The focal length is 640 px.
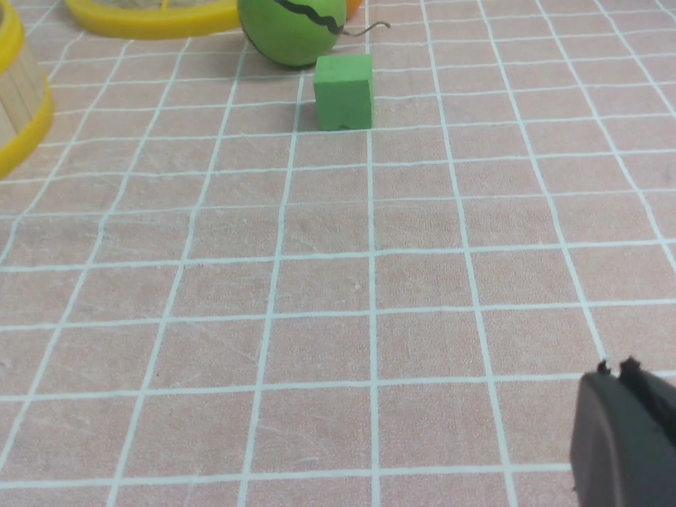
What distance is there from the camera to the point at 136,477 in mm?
244

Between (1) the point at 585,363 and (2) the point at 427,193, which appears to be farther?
(2) the point at 427,193

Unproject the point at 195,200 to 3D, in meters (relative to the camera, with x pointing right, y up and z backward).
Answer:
(-0.081, 0.030, -0.370)

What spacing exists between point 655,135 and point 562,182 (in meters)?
0.08

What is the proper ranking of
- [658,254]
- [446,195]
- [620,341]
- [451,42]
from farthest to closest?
[451,42] → [446,195] → [658,254] → [620,341]

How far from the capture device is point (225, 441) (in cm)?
25.3

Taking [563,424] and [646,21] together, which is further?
[646,21]

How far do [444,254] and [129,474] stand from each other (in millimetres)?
175

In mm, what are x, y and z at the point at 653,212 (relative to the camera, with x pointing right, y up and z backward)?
(167, 22, -335)

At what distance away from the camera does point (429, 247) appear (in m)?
0.33

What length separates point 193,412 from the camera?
26.4 cm

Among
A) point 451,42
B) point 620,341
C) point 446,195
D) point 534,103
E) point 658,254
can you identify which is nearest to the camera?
point 620,341

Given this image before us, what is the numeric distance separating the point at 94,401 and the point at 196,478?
61 millimetres

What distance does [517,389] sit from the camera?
0.26 m

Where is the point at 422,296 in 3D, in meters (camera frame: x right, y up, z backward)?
(0.040, -0.021, -0.302)

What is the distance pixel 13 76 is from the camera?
40.2cm

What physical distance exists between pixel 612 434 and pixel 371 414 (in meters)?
0.17

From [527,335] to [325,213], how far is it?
5.14 inches

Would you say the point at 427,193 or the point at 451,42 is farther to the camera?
the point at 451,42

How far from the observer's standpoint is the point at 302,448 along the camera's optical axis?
248 millimetres

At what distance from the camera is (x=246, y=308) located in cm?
30.6

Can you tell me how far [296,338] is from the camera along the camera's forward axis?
28.9 centimetres

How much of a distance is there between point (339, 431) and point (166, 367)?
0.08 meters
